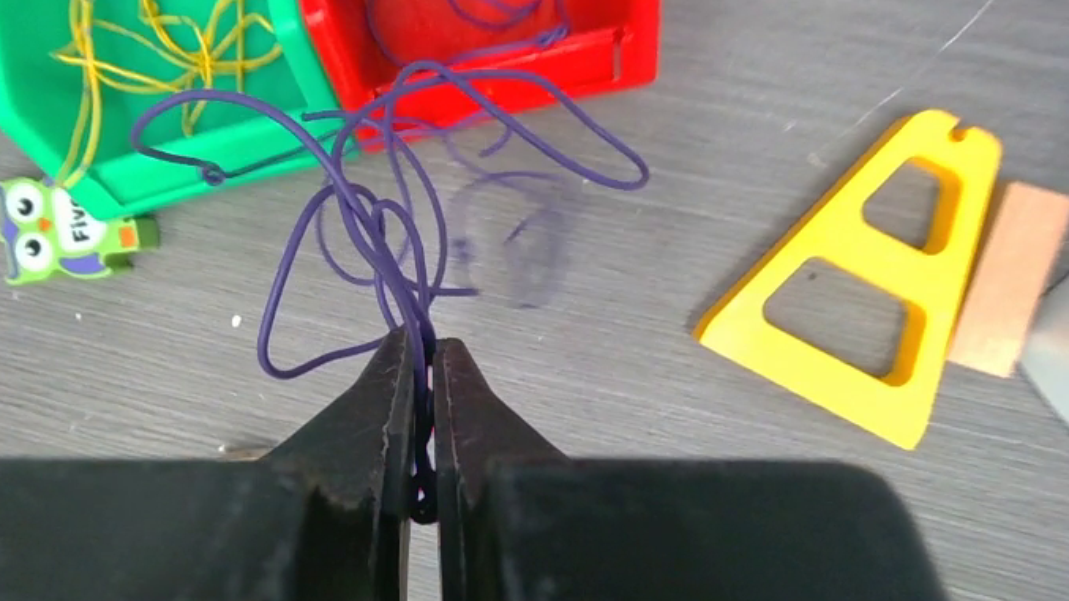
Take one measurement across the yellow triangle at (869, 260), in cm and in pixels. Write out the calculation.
Actual size ≈ 12.5 cm
Opposite edges: (802, 395), (944, 112)
Size in the image = √((944 − 802)² + (395 − 112)²) = 317 px
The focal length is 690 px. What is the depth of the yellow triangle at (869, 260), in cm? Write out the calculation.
Depth = focal length × actual size ÷ size in the image = 690 × 12.5 ÷ 317 = 27.2 cm
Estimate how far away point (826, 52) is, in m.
0.283
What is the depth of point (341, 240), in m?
0.313
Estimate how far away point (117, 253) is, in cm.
30.7
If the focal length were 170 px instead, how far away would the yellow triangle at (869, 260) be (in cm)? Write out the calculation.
Depth = focal length × actual size ÷ size in the image = 170 × 12.5 ÷ 317 = 6.7 cm
